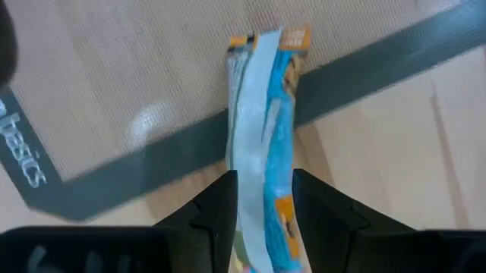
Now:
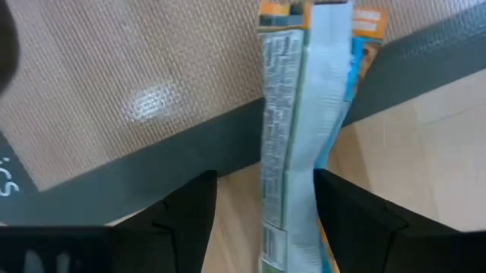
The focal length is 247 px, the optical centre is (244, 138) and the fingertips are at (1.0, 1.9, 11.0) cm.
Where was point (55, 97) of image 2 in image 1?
[78, 103]
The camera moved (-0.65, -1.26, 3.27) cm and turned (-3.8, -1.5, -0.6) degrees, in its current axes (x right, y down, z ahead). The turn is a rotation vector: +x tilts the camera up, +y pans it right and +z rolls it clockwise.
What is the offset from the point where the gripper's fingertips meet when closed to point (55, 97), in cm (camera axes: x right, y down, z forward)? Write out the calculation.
In image 1: (78, 103)
Lens distortion: small
Corrected for the turn = (78, 103) rotated by (3.8, 1.5, 0.6) degrees = (86, 85)
Parallax in x = 86 - 55 = 31 px
Pixels from centre = 86 - 244 = -158 px
Depth = (focal length · move right - pixels from centre · move ahead) / parallax = (247 · (-0.65) - (-158) · 3.27) / 31 = (-160.55 - (-516.66)) / 31 = 356.11 / 31 = 11.5 cm
Right of the camera = (x - centre x) · depth / focal length = (55 - 244) · 11.5 / 247 = -8.8 cm
Down from the camera = (y - centre y) · depth / focal length = (97 - 138) · 11.5 / 247 = -1.9 cm
Offset = (right, down, depth) - fingertips = (-8.8, -1.9, 11.5) - (1.0, 1.9, 11.0) = (-9.8, -3.8, 0.5) cm
Between the fingers? no
